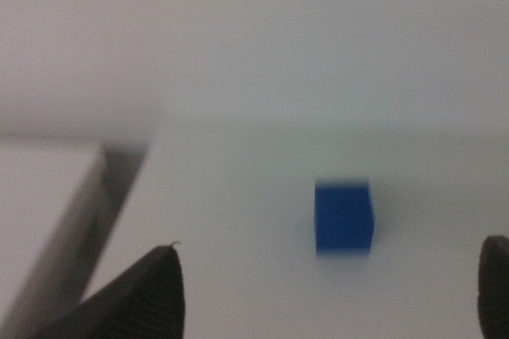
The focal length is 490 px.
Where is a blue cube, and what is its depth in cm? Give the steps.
Position in the image: (345, 222)
Edge pixels: (343, 184), (345, 251)
Span in the image = √((345 − 343)² + (251 − 184)²) = 67 px
Real span ≈ 6.1 cm
Depth = focal length × real span / span in the image = 490 × 6.1 / 67 = 44.6 cm
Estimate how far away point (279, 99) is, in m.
0.557
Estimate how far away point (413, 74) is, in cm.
52.6
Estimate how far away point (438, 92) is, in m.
0.541
